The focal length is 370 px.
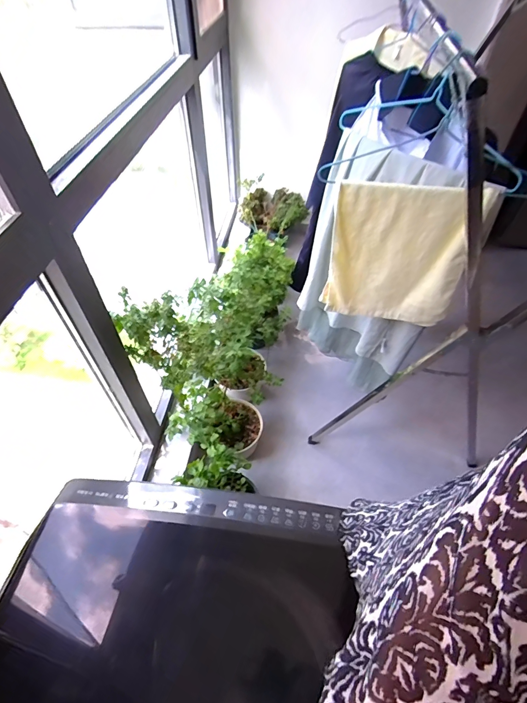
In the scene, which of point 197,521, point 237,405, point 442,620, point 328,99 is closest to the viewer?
point 442,620

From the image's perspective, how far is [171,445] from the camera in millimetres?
1321

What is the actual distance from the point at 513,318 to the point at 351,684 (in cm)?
82.6

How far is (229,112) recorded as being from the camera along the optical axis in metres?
1.85

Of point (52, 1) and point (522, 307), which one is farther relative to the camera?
point (52, 1)

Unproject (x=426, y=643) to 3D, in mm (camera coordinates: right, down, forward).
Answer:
(91, 163, 204)

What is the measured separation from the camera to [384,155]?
79.5cm

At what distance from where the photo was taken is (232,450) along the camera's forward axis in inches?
50.77

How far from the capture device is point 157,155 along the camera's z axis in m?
1.55

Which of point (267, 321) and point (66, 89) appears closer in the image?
point (267, 321)

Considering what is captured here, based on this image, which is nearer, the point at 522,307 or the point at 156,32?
the point at 522,307

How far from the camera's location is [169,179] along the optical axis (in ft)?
5.27

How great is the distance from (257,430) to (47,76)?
191.2 centimetres

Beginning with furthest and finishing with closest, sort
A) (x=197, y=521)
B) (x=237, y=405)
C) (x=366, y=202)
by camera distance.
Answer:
(x=237, y=405) → (x=366, y=202) → (x=197, y=521)

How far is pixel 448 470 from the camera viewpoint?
1.49m

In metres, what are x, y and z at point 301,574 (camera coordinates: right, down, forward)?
(0.052, 0.311, 0.510)

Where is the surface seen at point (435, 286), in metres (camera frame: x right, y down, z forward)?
(0.402, -0.152, 0.856)

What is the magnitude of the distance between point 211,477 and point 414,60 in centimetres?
146.6

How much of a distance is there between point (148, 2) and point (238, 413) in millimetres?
1592

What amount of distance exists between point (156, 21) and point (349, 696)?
6.481 feet

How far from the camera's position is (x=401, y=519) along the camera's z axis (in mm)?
386

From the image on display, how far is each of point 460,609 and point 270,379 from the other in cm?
124.8

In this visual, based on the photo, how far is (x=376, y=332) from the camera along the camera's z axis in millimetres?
1087
